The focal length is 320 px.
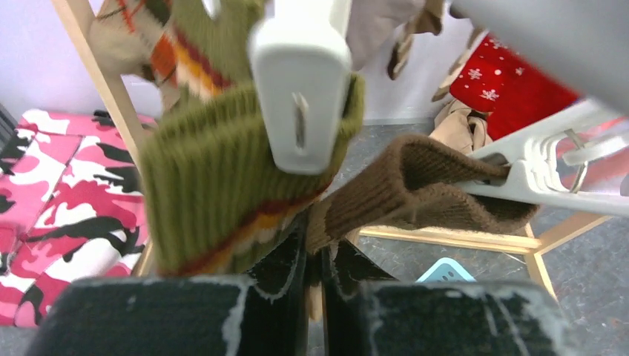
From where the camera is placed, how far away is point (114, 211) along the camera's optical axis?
434 mm

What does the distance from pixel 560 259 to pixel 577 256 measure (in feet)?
0.126

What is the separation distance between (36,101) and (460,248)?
723 millimetres

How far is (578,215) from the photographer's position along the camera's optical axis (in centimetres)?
44.4

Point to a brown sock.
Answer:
(423, 185)

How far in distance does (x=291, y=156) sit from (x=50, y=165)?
533 millimetres

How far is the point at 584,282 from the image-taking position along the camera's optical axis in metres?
0.527

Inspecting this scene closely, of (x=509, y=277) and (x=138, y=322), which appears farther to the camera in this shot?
(x=509, y=277)

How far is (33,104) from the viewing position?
0.507 metres

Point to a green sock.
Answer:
(215,185)

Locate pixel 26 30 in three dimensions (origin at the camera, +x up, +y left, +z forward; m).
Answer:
(0.199, 0.392, 0.426)

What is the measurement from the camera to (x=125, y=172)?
18.42 inches

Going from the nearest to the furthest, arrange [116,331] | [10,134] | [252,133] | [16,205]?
[116,331], [252,133], [16,205], [10,134]

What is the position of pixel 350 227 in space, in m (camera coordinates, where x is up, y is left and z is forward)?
(-0.013, -0.008, 0.087)

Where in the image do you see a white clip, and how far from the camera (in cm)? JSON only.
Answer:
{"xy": [534, 175], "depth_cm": 8.7}

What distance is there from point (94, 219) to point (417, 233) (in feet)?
1.508

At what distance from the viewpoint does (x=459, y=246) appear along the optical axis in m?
0.530

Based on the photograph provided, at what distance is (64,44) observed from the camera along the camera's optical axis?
0.450 meters

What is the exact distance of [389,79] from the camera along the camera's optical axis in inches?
23.62

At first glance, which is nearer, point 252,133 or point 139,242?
point 252,133
